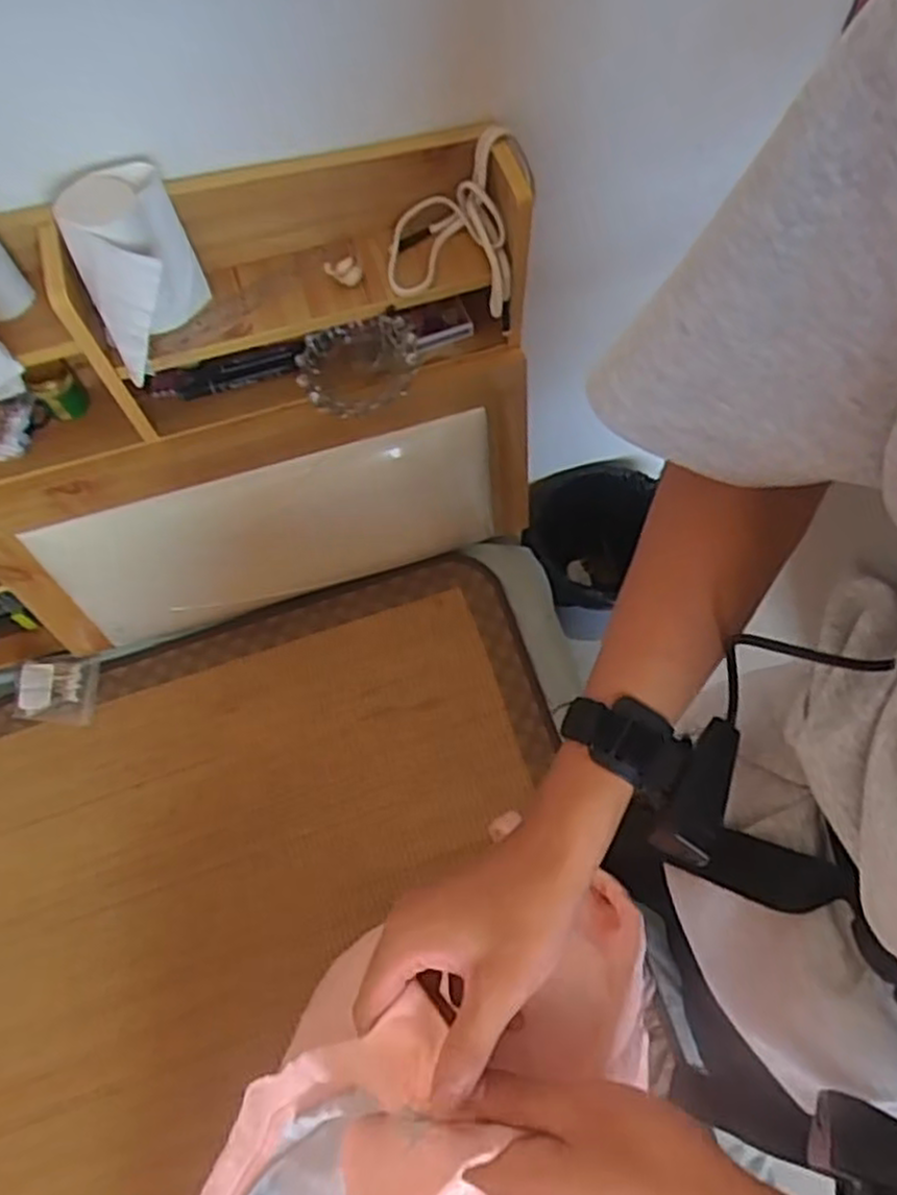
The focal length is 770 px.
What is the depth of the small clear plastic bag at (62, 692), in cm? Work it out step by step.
Opposite edges: (15, 691), (97, 691)
Actual size ≈ 10.8 cm
Size in the image = 97 - 15 = 82 px
Distance from the camera = focal length × actual size / size in the image = 770 × 10.8 / 82 = 101.4 cm
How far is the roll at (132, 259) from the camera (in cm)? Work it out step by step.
Opposite edges: (64, 187), (149, 374)
Actual size ≈ 18.0 cm
Size in the image = √((149 - 64)² + (374 - 187)²) = 205 px
Distance from the camera = focal length × actual size / size in the image = 770 × 18.0 / 205 = 67.6 cm
